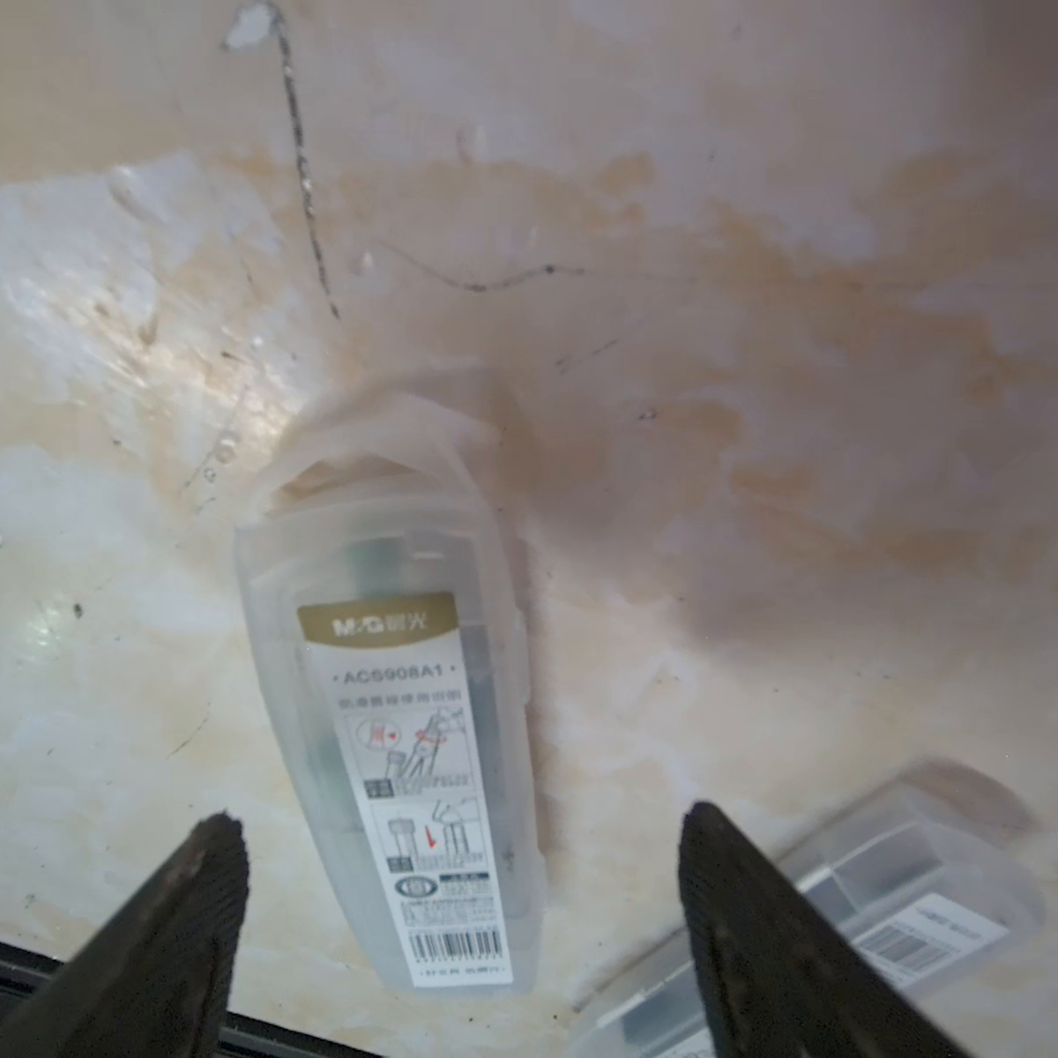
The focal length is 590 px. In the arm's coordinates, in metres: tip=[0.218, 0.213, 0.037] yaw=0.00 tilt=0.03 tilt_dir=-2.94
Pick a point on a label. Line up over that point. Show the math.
Label: at (413, 741)
Going straight down, the gripper lands at: (470, 778)
Offset right in the picture ≈ -0.010 m
Offset up in the picture ≈ 0.009 m
Picture right, in the arm's axes = (cos(yaw), sin(yaw)) = (cos(0.00), sin(0.00)) = (1.000, 0.000)
Picture up, in the arm's axes = (-sin(yaw), cos(yaw)) = (0.000, 1.000)
Move = offset right × picture right + offset up × picture up = -0.010 × (1.000, 0.000) + 0.009 × (0.000, 1.000) = (-0.010, 0.009) m
Target = tip + move = (0.218, 0.213) + (-0.010, 0.009) = (0.208, 0.222) m
Length of the move = √((-0.010)² + 0.009²) = 0.013 m
Lined up already (within 0.02 m)? 0.013 < 0.02, so yes
